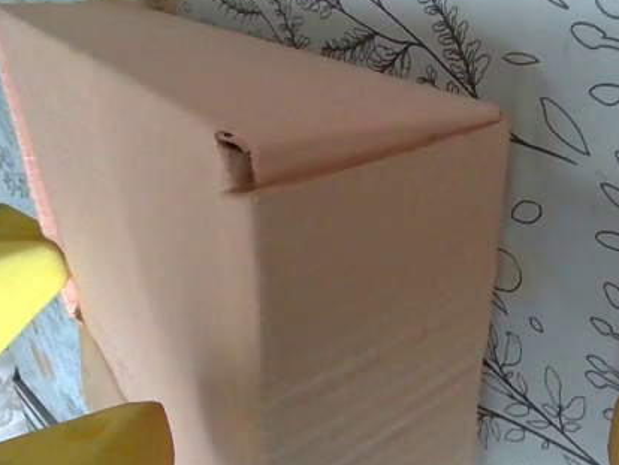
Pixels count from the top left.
The side offset from the fingertips to the paper box located at (275, 219) works out to 1.3 cm left.
